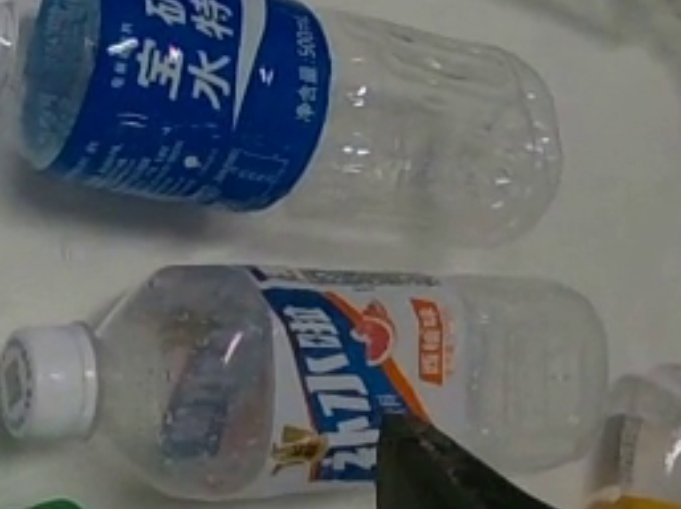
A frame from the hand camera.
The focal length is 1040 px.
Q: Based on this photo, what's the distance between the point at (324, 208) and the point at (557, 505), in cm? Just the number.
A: 18.4
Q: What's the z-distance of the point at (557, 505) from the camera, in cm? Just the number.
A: 42.7
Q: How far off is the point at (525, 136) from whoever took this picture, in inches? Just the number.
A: 13.2
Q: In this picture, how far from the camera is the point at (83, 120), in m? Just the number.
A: 0.254
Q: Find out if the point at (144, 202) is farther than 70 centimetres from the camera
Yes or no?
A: No.
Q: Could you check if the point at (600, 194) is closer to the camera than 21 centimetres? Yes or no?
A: No.
